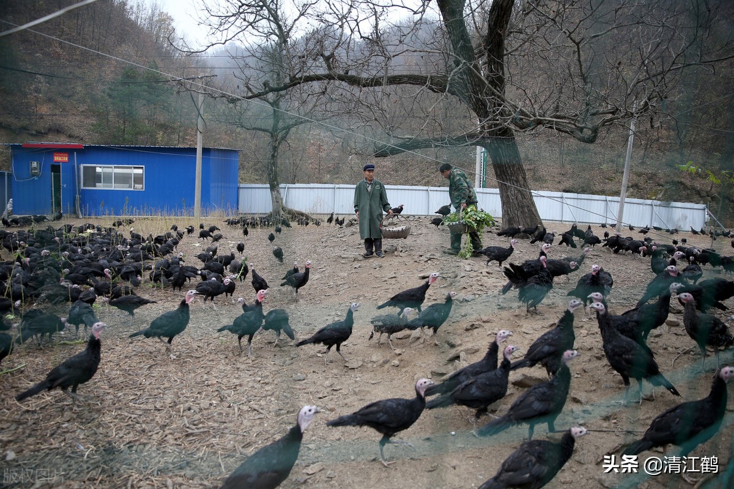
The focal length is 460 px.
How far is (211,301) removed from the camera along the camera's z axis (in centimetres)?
606

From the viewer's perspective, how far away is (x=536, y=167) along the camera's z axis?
687 cm

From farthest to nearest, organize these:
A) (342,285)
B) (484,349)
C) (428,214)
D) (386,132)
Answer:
(428,214) → (342,285) → (386,132) → (484,349)

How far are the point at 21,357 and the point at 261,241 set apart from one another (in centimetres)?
728

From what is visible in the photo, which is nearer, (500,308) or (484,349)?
(484,349)

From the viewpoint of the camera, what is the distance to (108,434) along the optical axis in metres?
2.78

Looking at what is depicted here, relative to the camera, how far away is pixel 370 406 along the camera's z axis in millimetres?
2637

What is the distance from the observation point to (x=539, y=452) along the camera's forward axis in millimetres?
2156

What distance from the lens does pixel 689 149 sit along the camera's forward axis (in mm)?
2943

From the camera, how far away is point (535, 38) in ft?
19.0

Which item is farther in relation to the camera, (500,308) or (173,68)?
(173,68)

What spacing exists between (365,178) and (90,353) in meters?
4.75

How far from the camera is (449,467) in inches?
98.5

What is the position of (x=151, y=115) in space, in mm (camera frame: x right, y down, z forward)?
(-4931, -2953, 10656)

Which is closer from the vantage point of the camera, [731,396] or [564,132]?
[731,396]

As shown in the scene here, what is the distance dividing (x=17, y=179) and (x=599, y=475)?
1545 cm

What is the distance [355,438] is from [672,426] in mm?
1713

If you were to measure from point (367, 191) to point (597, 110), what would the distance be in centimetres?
326

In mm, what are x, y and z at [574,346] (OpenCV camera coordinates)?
(1564, 769, 3510)

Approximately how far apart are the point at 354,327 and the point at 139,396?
2.20 m

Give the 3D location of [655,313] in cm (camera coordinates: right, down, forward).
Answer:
(209, 50, 337)

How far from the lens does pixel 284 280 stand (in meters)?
6.88

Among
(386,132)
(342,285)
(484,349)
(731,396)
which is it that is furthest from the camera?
(342,285)
